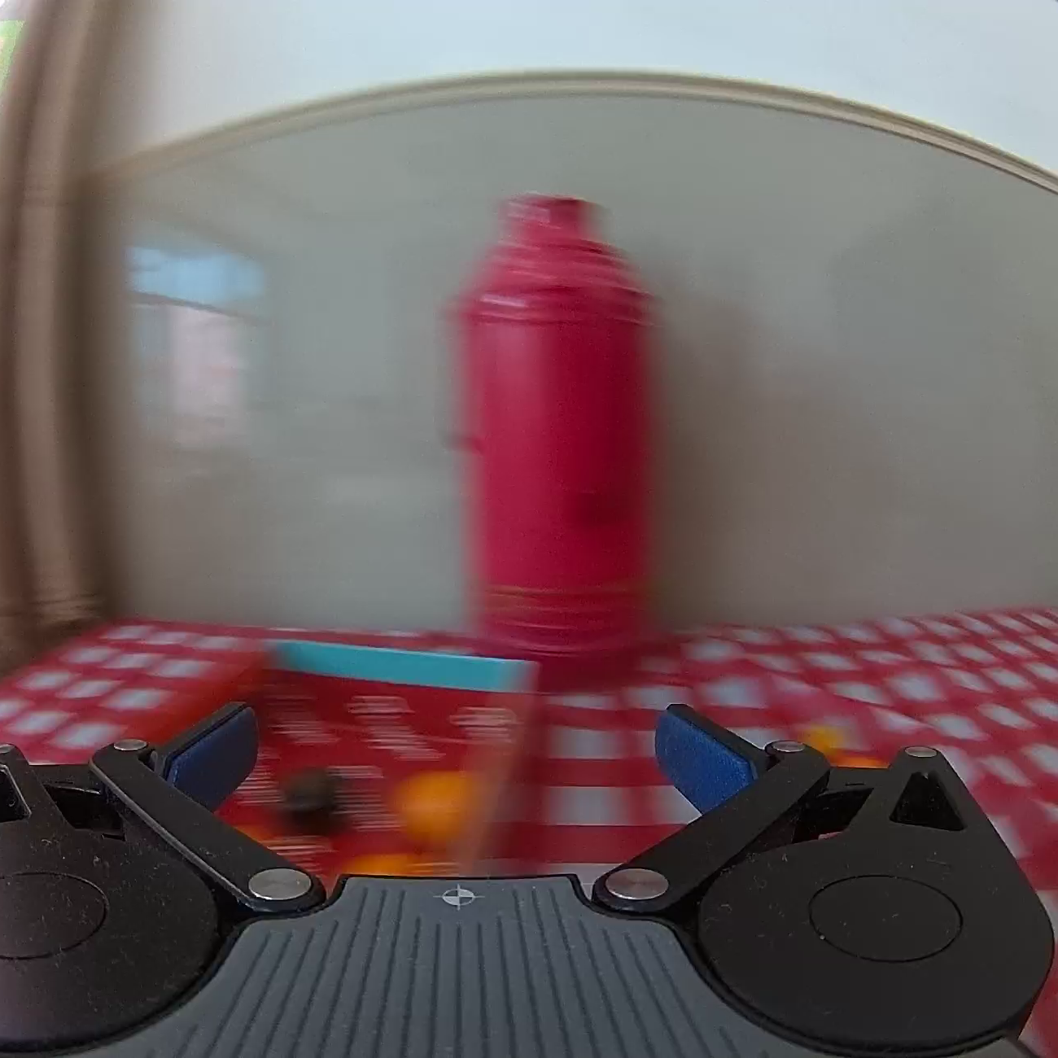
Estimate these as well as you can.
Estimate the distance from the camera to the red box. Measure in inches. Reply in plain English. About 15.1 inches from the camera.
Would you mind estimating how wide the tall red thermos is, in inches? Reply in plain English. Probably around 5.5 inches.
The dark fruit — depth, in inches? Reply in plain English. 10.9 inches from the camera.
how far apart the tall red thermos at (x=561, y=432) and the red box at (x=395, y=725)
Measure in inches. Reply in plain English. Straight line: 8.7 inches.
